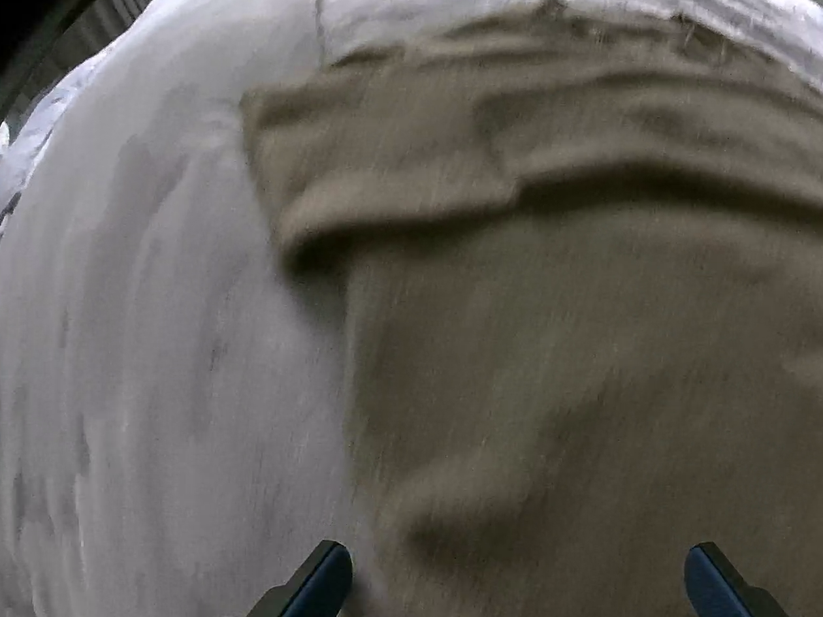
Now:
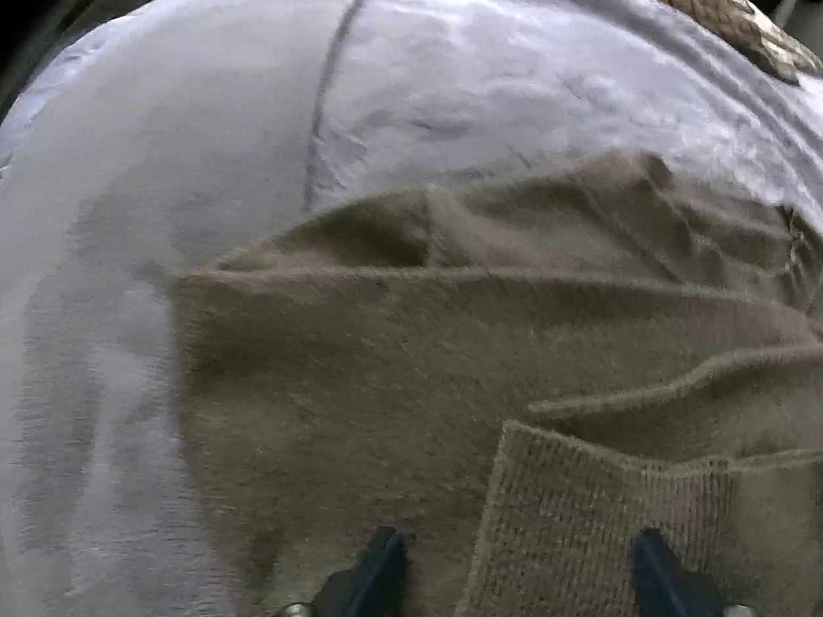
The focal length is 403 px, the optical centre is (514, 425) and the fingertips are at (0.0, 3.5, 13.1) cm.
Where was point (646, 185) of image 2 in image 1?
[544, 8]
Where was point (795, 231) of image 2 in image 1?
[691, 28]
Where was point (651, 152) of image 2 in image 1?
out of view
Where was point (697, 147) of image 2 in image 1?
out of view
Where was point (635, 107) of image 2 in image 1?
out of view
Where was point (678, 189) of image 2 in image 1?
[574, 11]
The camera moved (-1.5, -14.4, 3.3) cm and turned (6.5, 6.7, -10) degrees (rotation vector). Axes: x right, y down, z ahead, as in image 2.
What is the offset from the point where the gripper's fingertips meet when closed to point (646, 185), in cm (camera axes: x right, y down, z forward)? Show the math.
Same point in image 1: (544, 8)
Lens distortion: too large to triangulate
Depth ≈ 16.1 cm
Right of the camera ≈ 6.4 cm
Down from the camera ≈ -11.5 cm
From the fingertips = (right, down, depth) - fingertips = (6.4, -11.5, 16.1) - (0.0, 3.5, 13.1) = (6.4, -15.0, 3.0) cm
Between the fingers? no
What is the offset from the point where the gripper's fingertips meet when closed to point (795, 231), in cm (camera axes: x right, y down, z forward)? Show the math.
Same point in image 1: (691, 28)
Lens distortion: too large to triangulate
Depth ≈ 19.4 cm
Right of the camera ≈ 18.5 cm
Down from the camera ≈ -12.8 cm
From the fingertips = (right, down, depth) - fingertips = (18.5, -12.8, 19.4) - (0.0, 3.5, 13.1) = (18.5, -16.3, 6.3) cm
Between the fingers? no
